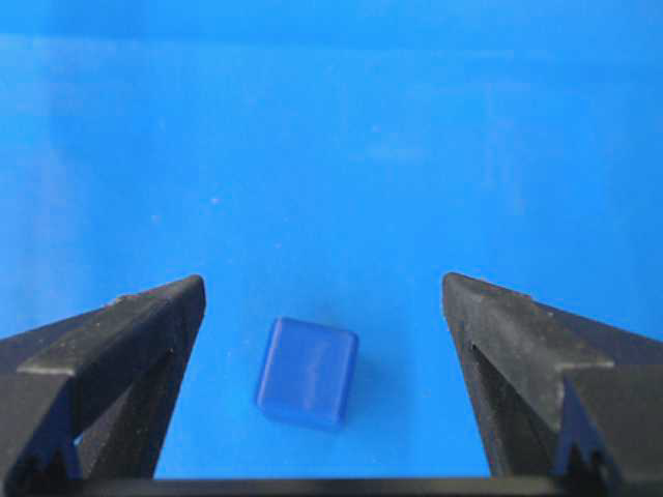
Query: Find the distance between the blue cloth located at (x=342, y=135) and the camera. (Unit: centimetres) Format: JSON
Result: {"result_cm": 36.4}
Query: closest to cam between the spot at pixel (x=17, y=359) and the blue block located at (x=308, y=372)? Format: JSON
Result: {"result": "spot at pixel (x=17, y=359)"}
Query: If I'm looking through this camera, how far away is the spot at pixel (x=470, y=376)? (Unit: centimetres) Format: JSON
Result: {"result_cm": 13.4}
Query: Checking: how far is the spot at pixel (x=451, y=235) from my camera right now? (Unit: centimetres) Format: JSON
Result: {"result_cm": 34.8}
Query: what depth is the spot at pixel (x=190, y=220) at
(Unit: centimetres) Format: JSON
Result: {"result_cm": 34.9}
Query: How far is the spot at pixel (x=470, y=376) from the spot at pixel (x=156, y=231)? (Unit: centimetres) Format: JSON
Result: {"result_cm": 24.5}
